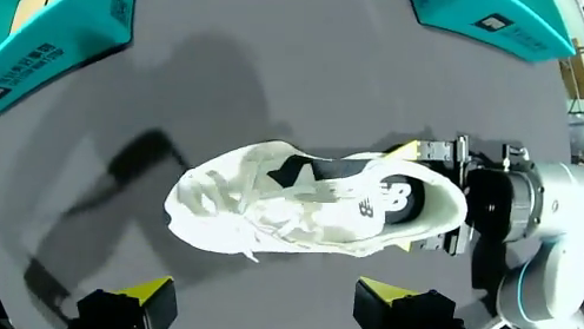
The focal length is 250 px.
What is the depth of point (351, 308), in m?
0.319
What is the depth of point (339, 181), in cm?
19.6
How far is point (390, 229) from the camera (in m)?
0.227
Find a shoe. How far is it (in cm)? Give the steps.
Location: (265, 196)
Opposite edges: (313, 157), (318, 252)
Span in pixels = sqrt((318 - 313)^2 + (252 - 157)^2) = 95 px
Physical span: about 8.5 cm
Depth = focal length * physical span / span in pixels = 250 * 8.5 / 95 = 22.4 cm
